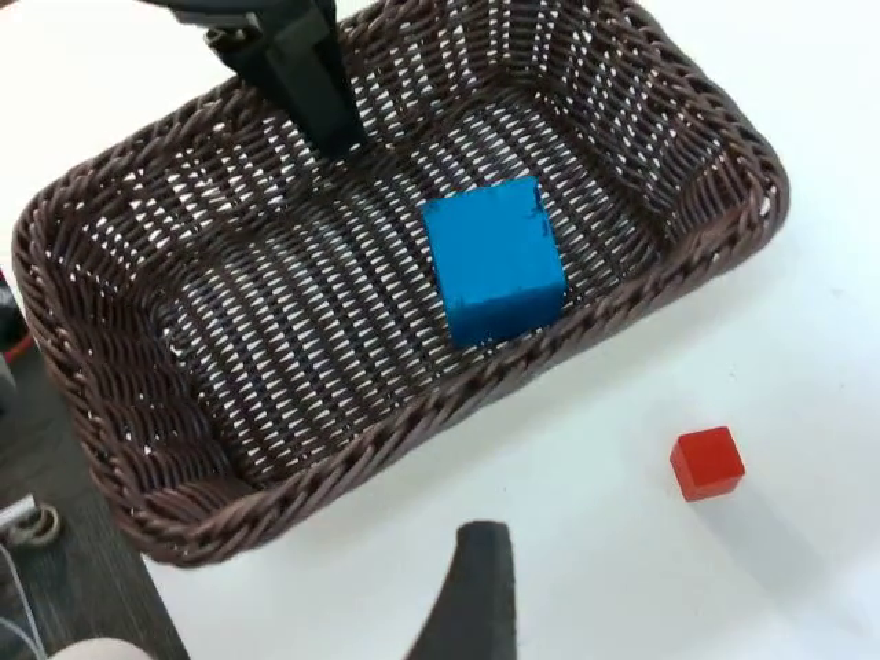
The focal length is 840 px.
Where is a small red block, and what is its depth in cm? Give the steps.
Pixel: (708, 464)
Endpoints: (699, 430), (715, 497)
Span in the image = √((715 - 699)² + (497 - 430)²) = 69 px
True span ≈ 3.8 cm
Distance = focal length · true span / span in the image = 840 · 3.8 / 69 = 46.3 cm
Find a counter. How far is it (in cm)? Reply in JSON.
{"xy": [770, 345], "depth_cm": 51.1}
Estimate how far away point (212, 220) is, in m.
0.50
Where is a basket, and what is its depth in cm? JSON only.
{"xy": [125, 455], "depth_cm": 36.1}
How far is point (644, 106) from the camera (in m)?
0.45
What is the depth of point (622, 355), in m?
0.51
